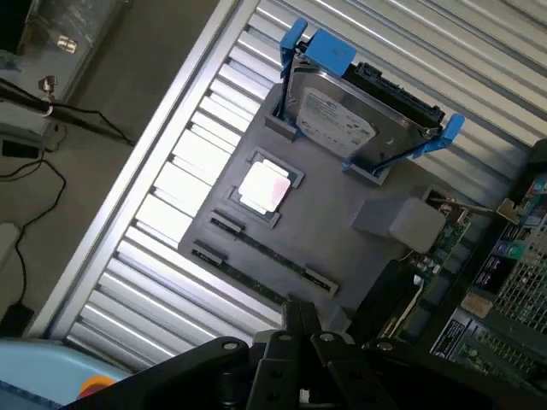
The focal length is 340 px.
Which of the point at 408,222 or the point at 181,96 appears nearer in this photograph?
the point at 408,222

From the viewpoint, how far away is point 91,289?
0.357 metres

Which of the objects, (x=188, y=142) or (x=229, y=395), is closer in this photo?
(x=229, y=395)

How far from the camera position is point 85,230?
3.944ft

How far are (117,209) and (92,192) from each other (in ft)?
3.172

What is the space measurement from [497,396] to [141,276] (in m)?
0.342

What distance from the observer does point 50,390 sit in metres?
0.315

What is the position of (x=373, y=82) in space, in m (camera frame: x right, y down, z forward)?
(0.060, -0.076, 0.200)

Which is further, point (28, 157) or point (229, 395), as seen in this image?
point (28, 157)

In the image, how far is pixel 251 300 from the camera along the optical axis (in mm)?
358

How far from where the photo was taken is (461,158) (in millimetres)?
355

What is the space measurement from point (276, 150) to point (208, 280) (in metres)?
0.155

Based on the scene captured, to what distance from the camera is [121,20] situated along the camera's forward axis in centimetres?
116.8

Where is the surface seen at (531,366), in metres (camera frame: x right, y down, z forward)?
(0.187, 0.114, 0.241)

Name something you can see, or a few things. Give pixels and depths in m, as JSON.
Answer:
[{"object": "thin dark-green ram stick", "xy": [269, 253], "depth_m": 0.348}]

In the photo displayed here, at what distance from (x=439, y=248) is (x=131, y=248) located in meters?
0.303

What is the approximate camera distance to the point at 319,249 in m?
0.349

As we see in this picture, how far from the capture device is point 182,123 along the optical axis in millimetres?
357
